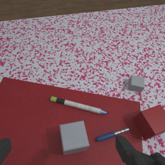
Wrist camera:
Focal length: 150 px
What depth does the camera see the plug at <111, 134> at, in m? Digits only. 0.268
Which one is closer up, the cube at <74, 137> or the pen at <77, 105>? cube
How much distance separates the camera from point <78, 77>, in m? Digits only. 0.340
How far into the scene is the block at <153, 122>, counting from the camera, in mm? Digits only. 254
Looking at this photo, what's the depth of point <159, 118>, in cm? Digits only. 25.9
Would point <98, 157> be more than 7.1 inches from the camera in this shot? Yes.
